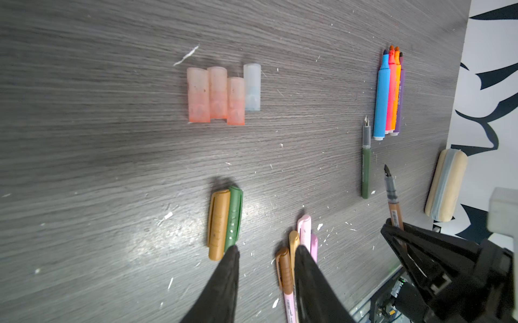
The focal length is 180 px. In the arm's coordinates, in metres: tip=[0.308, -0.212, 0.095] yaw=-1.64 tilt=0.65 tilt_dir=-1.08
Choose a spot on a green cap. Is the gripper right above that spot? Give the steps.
Green cap: at (234, 218)
Where the gripper would land: (219, 209)
Offset right in the picture ≈ 0.014 m
Offset up in the picture ≈ -0.012 m
Picture right, in the arm's axes = (cos(yaw), sin(yaw)) = (cos(-1.64), sin(-1.64)) = (-0.069, -0.998)
Picture up, in the arm's axes = (-sin(yaw), cos(yaw)) = (0.998, -0.069)
Move = offset right × picture right + offset up × picture up = 0.014 × (-0.069, -0.998) + (-0.012) × (0.998, -0.069) = (-0.013, -0.013) m
Goal = tip + move = (0.308, -0.212) + (-0.013, -0.013) = (0.295, -0.225) m
Length of the move = √((-0.013)² + (-0.013)²) = 0.018 m
Lined up (within 0.02 m)? 0.018 < 0.02, so yes
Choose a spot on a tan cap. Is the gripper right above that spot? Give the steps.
Tan cap: at (218, 223)
Where the gripper would land: (219, 209)
Offset right in the picture ≈ -0.001 m
Offset up in the picture ≈ -0.012 m
Picture right, in the arm's axes = (cos(yaw), sin(yaw)) = (cos(-1.64), sin(-1.64)) = (-0.069, -0.998)
Picture up, in the arm's axes = (-sin(yaw), cos(yaw)) = (0.998, -0.069)
Move = offset right × picture right + offset up × picture up = -0.001 × (-0.069, -0.998) + (-0.012) × (0.998, -0.069) = (-0.012, 0.002) m
Goal = tip + move = (0.308, -0.212) + (-0.012, 0.002) = (0.296, -0.210) m
Length of the move = √((-0.012)² + 0.002²) = 0.012 m
Lined up (within 0.02 m)? 0.012 < 0.02, so yes
